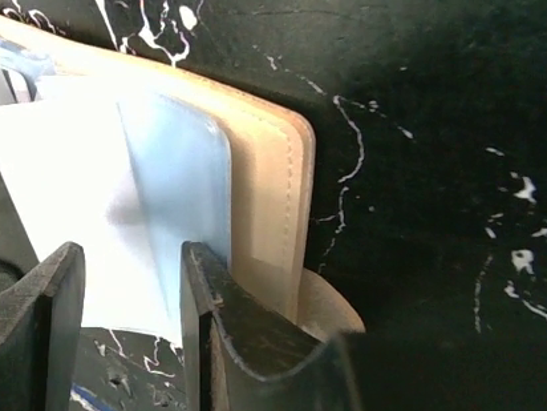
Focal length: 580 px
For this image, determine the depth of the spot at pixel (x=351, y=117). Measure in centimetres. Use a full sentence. The spot at pixel (x=351, y=117) appears at a camera distance of 10.4 centimetres.
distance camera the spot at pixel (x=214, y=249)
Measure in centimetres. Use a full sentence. The camera is separated from the spot at pixel (x=214, y=249) by 14.2 centimetres.
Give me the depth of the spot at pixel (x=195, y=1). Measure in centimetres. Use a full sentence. The image puts the spot at pixel (x=195, y=1) at a depth of 10.9 centimetres.
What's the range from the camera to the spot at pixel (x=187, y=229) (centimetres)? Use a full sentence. The range from the camera to the spot at pixel (x=187, y=229) is 14.5 centimetres.
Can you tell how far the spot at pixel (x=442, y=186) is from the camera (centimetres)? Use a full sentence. The camera sees the spot at pixel (x=442, y=186) at a depth of 10.2 centimetres.
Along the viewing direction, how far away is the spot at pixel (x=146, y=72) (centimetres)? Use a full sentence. The spot at pixel (x=146, y=72) is at a depth of 12.3 centimetres.
